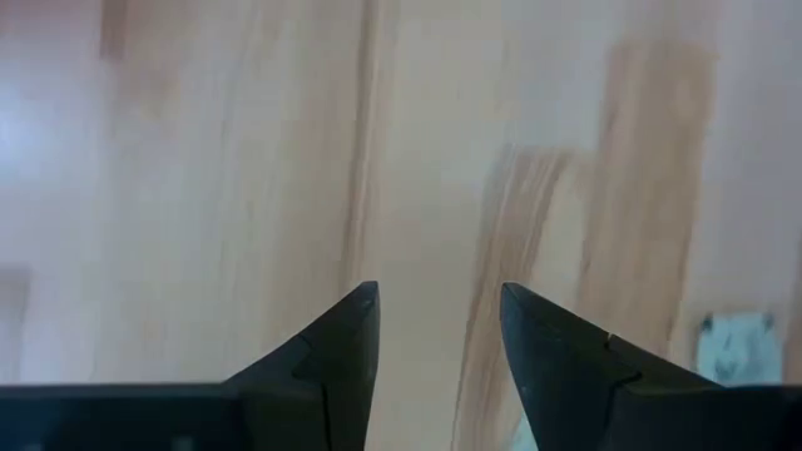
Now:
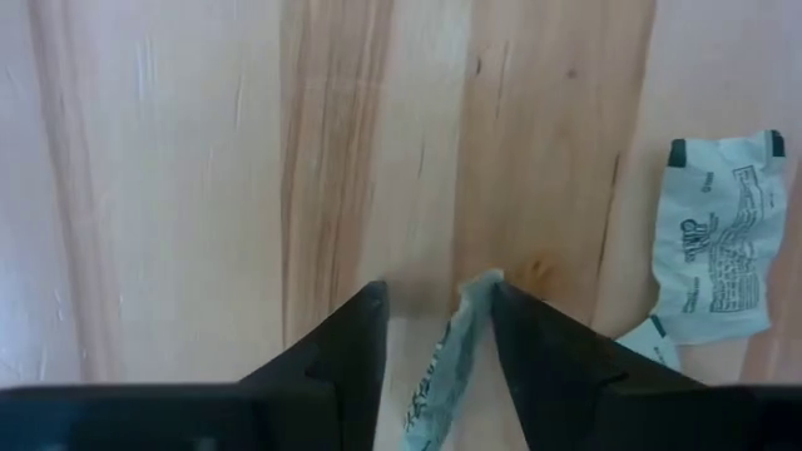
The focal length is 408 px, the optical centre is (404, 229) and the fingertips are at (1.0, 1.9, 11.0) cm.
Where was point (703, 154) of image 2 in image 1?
[724, 326]
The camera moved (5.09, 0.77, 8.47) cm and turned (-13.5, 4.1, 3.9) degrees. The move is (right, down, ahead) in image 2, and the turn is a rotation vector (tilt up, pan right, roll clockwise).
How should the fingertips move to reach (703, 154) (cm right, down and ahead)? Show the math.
Same point in image 1: (724, 326)
Lens distortion: small
With the camera's turn undone = (724, 326) rotated by (13.5, -4.1, -3.9) degrees = (676, 206)
Disparity in y = 206 - 154 = 52 px
Pixels from centre = 206 - 229 = -23 px
Depth = (focal length · move down - pixels from centre · move ahead) / disparity = (408 · 0.77 - (-23) · 8.47) / 52 = (314.16 - (-194.81)) / 52 = 508.97 / 52 = 9.8 cm
Right of the camera = (x - centre x) · depth / focal length = (703 - 404) · 9.8 / 408 = 7.2 cm
Down from the camera = (y - centre y) · depth / focal length = (154 - 229) · 9.8 / 408 = -1.8 cm
From the fingertips = (right, down, depth) - fingertips = (7.2, -1.8, 9.8) - (1.0, 1.9, 11.0) = (6.2, -3.7, -1.2) cm
Between the fingers? no
